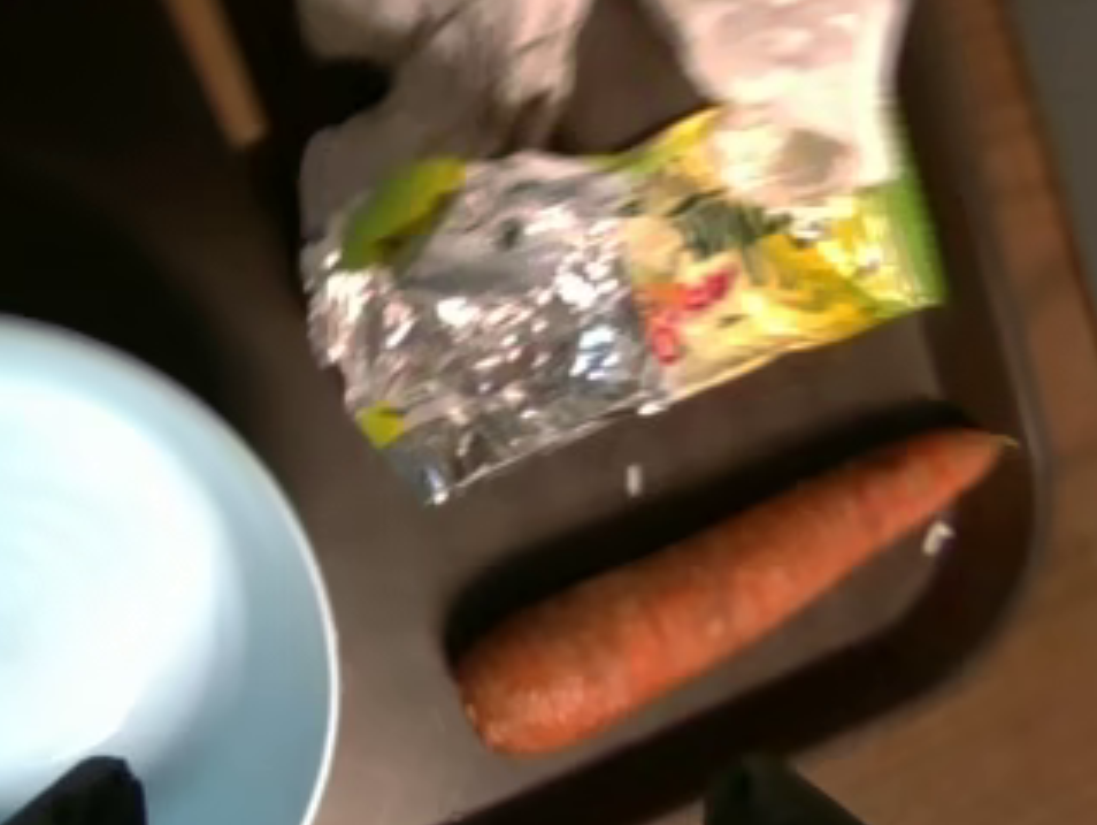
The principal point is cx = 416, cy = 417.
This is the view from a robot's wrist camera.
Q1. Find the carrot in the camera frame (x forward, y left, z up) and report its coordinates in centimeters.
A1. 21.4, -3.6, -4.3

